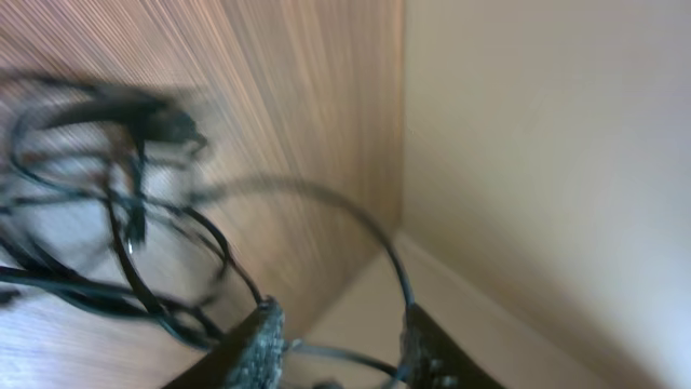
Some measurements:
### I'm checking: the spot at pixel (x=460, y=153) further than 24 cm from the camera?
Yes

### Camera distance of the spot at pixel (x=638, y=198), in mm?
Approximately 410 mm

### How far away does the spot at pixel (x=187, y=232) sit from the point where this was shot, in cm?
Approximately 38.1 cm

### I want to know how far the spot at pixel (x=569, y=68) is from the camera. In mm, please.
Approximately 360 mm

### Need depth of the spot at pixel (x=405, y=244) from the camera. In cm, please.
Approximately 98.4 cm

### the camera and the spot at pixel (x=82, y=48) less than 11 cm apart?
No

